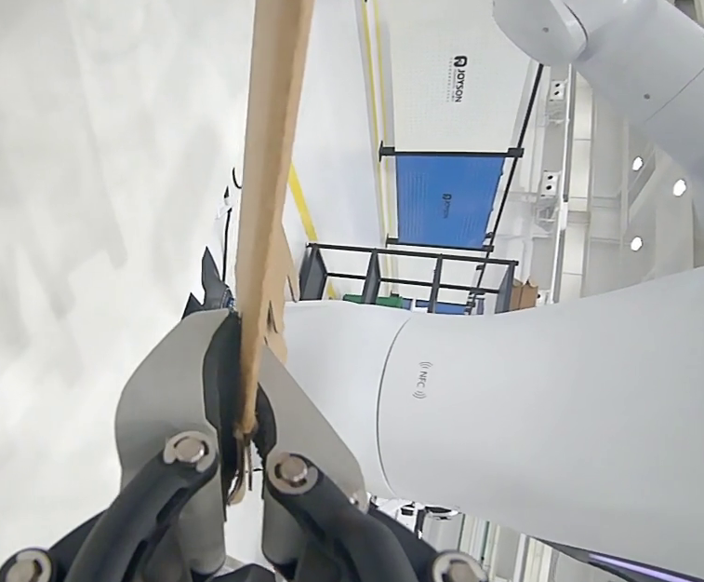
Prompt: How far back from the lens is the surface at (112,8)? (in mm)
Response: Roughly 249 mm.

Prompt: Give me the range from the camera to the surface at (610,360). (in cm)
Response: Somewhere near 39.4 cm.

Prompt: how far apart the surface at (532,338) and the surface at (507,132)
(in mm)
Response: roughly 3524 mm

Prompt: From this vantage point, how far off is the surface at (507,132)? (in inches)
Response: It's about 143.4 in away.

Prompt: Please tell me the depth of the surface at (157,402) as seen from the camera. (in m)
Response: Somewhere near 0.096 m.

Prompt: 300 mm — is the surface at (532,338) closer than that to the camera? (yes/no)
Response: No.

